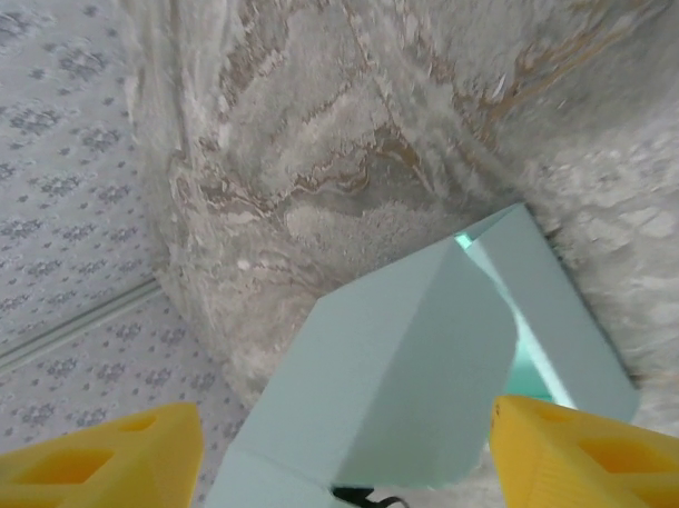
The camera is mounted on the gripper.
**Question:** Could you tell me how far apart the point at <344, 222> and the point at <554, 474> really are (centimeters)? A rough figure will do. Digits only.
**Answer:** 24

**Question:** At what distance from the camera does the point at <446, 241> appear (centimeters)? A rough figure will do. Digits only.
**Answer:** 17

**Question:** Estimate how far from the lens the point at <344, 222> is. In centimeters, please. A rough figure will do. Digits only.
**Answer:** 30

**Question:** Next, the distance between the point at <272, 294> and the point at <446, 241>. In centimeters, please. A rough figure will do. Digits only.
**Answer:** 31

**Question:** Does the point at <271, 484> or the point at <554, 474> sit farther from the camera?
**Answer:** point at <271, 484>

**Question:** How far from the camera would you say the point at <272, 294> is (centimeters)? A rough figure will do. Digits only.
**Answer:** 46

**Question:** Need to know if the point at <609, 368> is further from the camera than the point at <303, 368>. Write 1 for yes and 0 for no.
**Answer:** 0

